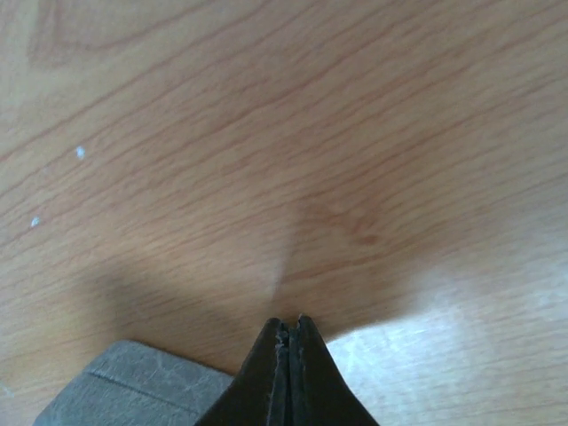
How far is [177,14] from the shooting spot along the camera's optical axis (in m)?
0.074

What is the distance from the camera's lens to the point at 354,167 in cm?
7.5

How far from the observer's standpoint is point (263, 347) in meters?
0.072

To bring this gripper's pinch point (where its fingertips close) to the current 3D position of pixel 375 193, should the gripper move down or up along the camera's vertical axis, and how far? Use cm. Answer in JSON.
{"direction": "up", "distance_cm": 3.6}

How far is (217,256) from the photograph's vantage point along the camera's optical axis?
95mm

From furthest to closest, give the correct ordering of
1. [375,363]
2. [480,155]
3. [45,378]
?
1. [45,378]
2. [375,363]
3. [480,155]

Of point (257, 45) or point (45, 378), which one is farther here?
point (45, 378)

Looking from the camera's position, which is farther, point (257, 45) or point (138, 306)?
point (138, 306)

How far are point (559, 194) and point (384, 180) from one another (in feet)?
0.106

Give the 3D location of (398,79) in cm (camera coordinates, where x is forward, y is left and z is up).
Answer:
(6.6, -2.2, 2.5)

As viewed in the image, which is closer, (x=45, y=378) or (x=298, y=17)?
(x=298, y=17)

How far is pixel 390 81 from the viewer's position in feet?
0.218

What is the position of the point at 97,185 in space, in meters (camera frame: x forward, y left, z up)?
(0.098, 0.053, 0.007)

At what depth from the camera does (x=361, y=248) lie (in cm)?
8.2

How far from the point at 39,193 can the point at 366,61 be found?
0.336ft

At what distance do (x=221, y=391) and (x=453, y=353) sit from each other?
6.7cm

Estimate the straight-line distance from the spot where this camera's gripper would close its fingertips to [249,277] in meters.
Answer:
0.018

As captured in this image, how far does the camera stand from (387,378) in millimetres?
94

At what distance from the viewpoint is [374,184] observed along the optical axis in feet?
0.246

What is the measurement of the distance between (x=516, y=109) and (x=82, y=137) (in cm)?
10.2

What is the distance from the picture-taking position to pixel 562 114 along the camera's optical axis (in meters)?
0.061

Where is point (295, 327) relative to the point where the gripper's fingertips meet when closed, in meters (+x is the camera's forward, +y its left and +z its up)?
(0.000, -0.002, 0.001)

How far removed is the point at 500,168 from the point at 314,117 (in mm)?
38

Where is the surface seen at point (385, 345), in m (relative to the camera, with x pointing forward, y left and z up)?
(0.090, -0.026, -0.035)

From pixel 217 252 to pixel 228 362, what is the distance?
0.132 feet

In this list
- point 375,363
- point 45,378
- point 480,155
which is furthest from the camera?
point 45,378

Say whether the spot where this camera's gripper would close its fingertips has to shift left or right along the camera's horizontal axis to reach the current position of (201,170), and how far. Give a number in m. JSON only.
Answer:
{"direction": "left", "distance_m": 0.022}
